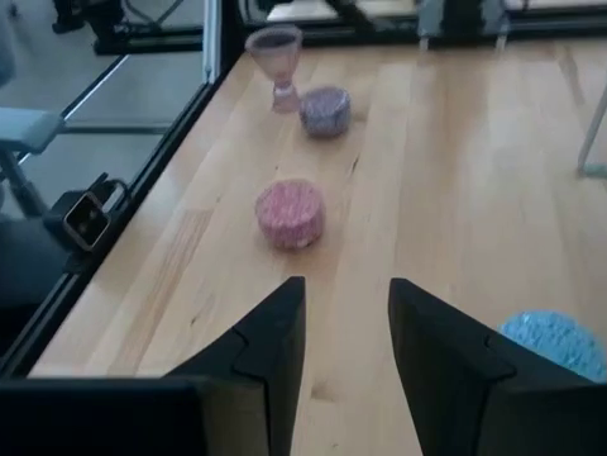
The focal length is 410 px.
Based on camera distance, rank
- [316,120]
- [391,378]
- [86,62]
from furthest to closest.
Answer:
[86,62], [316,120], [391,378]

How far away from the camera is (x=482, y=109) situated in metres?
0.486

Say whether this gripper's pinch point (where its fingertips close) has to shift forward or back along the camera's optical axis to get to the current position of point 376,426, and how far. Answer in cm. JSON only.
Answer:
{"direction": "forward", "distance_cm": 16.2}

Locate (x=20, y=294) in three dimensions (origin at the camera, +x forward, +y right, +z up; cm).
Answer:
(68.9, -47.1, -11.1)

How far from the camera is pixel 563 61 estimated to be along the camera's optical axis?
0.531 metres

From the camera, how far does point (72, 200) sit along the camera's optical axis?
0.392 metres

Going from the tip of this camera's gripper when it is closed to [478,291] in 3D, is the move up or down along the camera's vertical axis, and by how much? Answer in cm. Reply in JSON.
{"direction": "down", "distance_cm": 3.3}

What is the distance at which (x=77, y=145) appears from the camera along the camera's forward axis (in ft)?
6.659

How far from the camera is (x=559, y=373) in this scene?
0.197 feet

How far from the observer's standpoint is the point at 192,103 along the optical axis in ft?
1.933

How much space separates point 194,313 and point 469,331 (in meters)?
0.309

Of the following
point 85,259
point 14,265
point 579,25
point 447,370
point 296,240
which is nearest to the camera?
point 447,370

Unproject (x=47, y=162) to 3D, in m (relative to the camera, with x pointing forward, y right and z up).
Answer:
(1.962, -1.218, 0.311)

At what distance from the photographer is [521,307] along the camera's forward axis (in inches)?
12.24

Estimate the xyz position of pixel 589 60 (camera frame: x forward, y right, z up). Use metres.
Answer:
(0.524, 0.377, 0.221)

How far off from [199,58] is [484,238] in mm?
553

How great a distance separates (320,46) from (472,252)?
1.496 feet

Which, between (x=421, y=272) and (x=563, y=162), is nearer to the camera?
(x=421, y=272)

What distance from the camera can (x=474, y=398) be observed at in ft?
0.200

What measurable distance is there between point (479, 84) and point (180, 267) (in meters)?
0.433

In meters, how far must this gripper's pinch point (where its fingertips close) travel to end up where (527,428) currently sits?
0.062

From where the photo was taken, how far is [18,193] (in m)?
0.944

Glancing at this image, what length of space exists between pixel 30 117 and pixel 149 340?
2.191 feet

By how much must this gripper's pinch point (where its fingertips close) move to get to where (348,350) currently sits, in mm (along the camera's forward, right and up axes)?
(200, 21, -74)

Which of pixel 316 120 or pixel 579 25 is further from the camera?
pixel 579 25

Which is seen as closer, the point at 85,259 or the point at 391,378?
the point at 391,378

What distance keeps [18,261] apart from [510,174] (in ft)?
2.471
